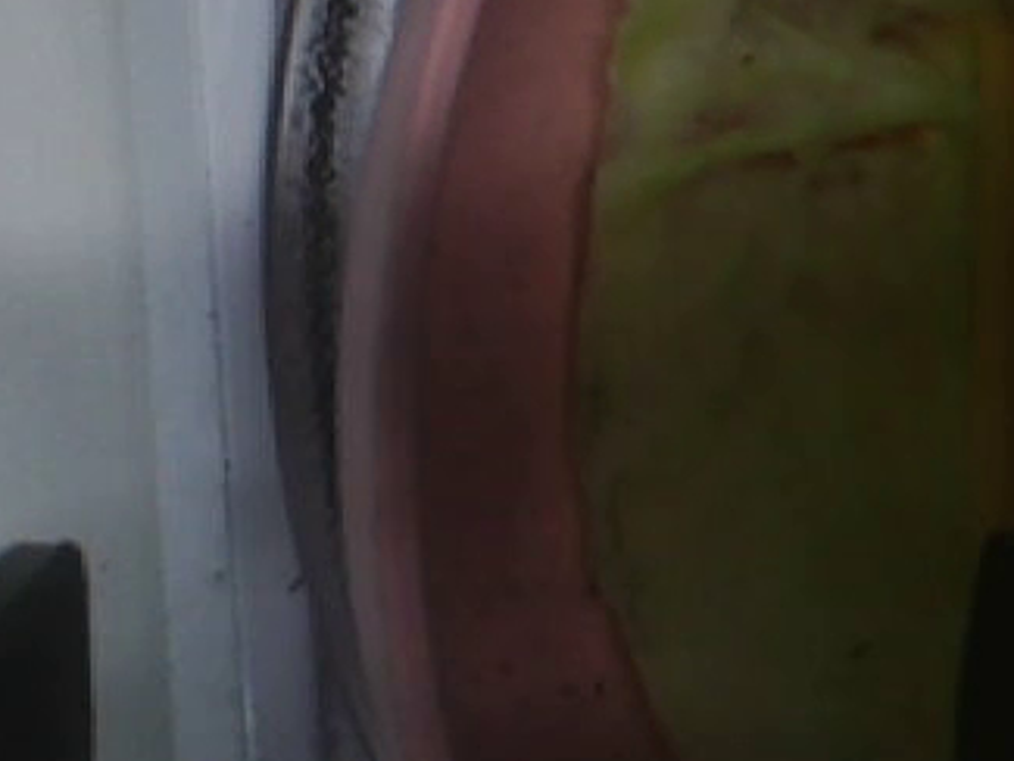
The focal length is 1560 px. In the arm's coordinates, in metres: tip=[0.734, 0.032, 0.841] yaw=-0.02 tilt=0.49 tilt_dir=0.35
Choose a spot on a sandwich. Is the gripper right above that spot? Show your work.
Sandwich: pixel (843, 372)
Where the gripper would land: (353, 507)
Offset right in the picture: about 0.047 m
Offset up in the picture: about 0.012 m
Picture right, in the arm's axes = (cos(yaw), sin(yaw)) = (cos(-0.02), sin(-0.02)) = (1.000, -0.020)
Picture up, in the arm's axes = (-sin(yaw), cos(yaw)) = (0.020, 1.000)
Move = offset right * picture right + offset up * picture up = 0.047 * (1.000, -0.020) + 0.012 * (0.020, 1.000) = (0.047, 0.011) m
New position = tip + move = (0.734, 0.032) + (0.047, 0.011) = (0.781, 0.043) m
Distance to move = sqrt(0.047^2 + 0.011^2) = 0.048 m
Lined up (within 0.02 m)? 0.048 >= 0.02, so no
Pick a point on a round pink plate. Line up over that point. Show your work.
Round pink plate: pixel (472, 500)
Where the gripper would land: (353, 507)
Offset right in the picture: about 0.009 m
Offset up in the picture: about 0.001 m
Picture right, in the arm's axes = (cos(yaw), sin(yaw)) = (cos(-0.02), sin(-0.02)) = (1.000, -0.020)
Picture up, in the arm's axes = (-sin(yaw), cos(yaw)) = (0.020, 1.000)
Move = offset right * picture right + offset up * picture up = 0.009 * (1.000, -0.020) + 0.001 * (0.020, 1.000) = (0.009, 0.001) m
New position = tip + move = (0.734, 0.032) + (0.009, 0.001) = (0.743, 0.033) m
Distance to move = sqrt(0.009^2 + 0.001^2) = 0.009 m
Lined up already (within 0.02 m)? 0.009 < 0.02, so yes
